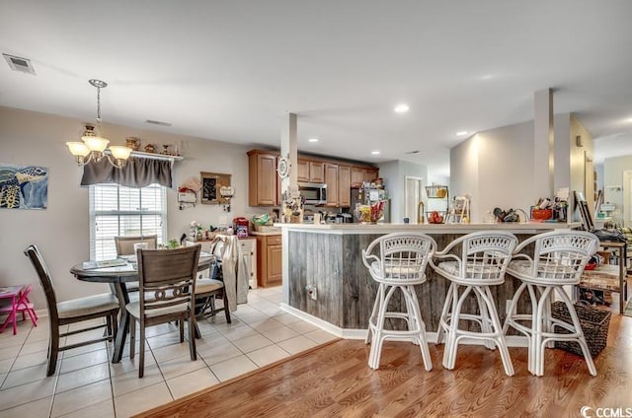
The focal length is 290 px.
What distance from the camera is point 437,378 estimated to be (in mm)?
2119

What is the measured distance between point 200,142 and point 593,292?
594 centimetres

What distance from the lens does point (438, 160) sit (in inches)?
268

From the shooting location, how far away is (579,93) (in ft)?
9.87

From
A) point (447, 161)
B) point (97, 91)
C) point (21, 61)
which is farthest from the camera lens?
point (447, 161)

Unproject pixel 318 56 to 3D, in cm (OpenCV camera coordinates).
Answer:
(2, -122, 233)

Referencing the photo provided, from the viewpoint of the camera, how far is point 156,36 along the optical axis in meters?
2.03

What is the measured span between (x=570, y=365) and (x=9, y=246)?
18.7ft

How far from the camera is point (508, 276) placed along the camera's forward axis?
263cm

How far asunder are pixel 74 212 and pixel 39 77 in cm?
180

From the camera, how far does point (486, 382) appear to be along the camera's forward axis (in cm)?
206

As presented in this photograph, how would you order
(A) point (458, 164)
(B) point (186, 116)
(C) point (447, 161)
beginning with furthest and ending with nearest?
(C) point (447, 161) > (A) point (458, 164) > (B) point (186, 116)

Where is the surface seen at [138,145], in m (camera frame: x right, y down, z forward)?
(-2.53, -0.91, 4.17)

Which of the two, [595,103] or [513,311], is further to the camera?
[595,103]

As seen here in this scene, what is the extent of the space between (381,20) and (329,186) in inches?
172

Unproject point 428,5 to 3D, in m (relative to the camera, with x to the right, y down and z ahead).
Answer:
(0.67, -1.22, 1.74)

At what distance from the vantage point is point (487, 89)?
9.53 feet

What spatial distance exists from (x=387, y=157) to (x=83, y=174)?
5450 mm

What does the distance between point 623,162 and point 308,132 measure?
753cm

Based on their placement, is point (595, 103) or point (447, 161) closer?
point (595, 103)

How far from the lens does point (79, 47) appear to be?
7.08ft

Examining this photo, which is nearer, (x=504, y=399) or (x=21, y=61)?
(x=504, y=399)

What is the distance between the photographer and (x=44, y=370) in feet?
7.40
